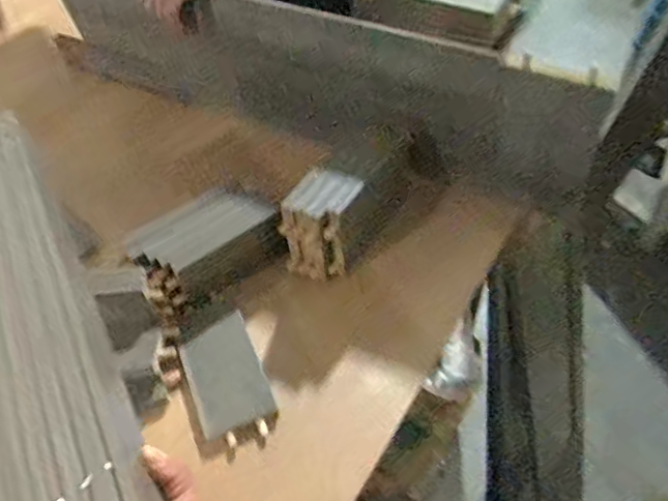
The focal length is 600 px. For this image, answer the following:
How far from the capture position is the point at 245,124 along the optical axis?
2.949 feet

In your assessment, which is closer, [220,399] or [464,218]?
[220,399]

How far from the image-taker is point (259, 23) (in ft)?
2.62

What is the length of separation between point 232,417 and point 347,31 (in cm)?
46.4

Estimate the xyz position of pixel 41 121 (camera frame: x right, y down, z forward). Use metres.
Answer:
(-0.500, -0.221, 1.026)

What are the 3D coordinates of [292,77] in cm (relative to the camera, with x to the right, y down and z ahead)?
(-5.6, -23.5, 81.1)

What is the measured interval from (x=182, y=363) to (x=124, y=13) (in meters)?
0.56

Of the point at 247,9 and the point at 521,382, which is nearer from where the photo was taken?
the point at 247,9

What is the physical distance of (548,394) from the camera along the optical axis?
1113 mm

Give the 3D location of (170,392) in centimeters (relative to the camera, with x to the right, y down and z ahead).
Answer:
(-17.3, 15.0, 63.1)

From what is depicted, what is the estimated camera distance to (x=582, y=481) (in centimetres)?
125.6

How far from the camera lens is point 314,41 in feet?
2.51

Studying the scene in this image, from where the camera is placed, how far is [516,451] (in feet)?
3.99

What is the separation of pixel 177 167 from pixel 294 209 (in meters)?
0.43

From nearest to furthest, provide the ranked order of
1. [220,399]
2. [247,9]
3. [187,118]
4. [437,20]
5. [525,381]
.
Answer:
[220,399], [247,9], [187,118], [525,381], [437,20]

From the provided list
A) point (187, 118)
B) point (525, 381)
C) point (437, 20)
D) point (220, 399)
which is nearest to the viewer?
point (220, 399)

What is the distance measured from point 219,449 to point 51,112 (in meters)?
0.71

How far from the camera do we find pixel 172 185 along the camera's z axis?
1017 mm

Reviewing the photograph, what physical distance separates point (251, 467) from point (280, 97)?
497mm

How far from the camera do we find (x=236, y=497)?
22.08 inches

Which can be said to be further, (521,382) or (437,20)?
(437,20)

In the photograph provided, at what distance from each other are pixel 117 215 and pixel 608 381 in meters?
1.26

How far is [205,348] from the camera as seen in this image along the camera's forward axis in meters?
0.64
